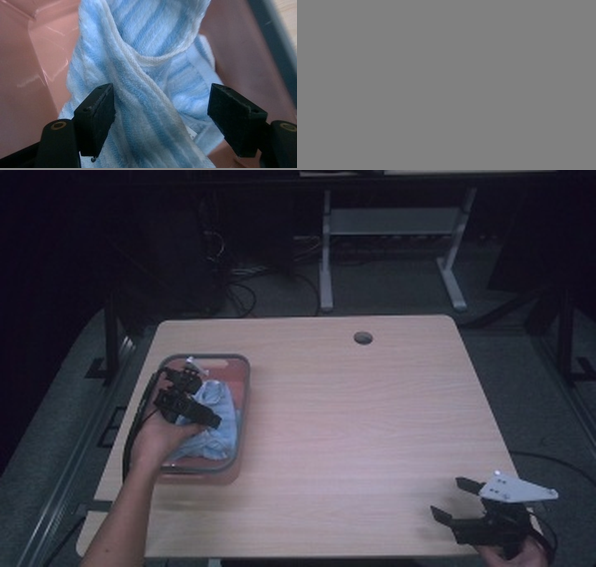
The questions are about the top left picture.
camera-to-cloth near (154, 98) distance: 8.5 centimeters
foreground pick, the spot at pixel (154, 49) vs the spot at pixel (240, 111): the spot at pixel (240, 111)
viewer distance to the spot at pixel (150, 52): 10.7 centimeters
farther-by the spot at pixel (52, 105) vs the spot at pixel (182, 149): 8.5 centimeters
